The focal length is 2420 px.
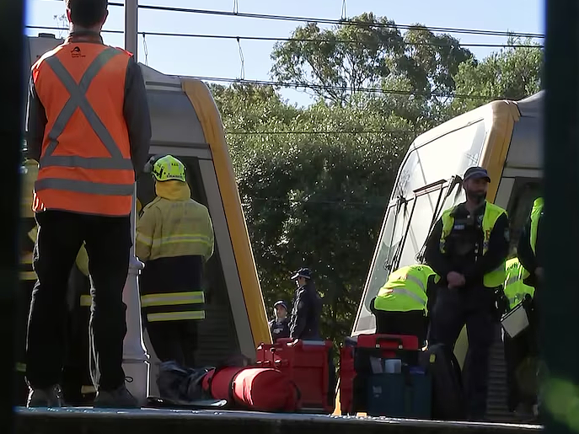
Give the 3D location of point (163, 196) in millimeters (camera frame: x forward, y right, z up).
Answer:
(14514, -759, 121)

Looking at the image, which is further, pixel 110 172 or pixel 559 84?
pixel 110 172

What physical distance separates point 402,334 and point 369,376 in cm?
119

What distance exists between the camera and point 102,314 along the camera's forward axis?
9140 millimetres

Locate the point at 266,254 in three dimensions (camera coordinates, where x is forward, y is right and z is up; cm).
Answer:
(6845, -64, -105)

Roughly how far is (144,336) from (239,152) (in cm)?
5794

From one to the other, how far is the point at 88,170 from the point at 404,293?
22.7ft

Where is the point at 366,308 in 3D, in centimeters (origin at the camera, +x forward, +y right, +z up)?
(2323, 74, -87)

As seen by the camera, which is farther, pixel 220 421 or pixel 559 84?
pixel 220 421

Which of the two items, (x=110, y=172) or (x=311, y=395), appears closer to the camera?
(x=110, y=172)

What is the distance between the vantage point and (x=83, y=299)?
12.2 meters

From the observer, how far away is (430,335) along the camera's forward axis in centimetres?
1416

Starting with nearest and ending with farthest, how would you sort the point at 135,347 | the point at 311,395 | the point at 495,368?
the point at 135,347, the point at 311,395, the point at 495,368

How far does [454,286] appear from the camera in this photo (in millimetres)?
13604

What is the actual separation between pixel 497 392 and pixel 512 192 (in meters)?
1.68

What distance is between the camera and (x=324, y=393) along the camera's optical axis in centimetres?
1520

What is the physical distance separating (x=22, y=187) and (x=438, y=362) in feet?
39.4

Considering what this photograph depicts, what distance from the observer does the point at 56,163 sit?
901cm

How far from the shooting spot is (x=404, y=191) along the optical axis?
2273cm

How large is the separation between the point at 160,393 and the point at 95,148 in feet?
15.9

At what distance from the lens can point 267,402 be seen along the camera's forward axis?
38.6ft

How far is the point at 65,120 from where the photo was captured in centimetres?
904

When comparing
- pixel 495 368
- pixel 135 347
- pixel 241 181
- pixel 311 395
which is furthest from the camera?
pixel 241 181
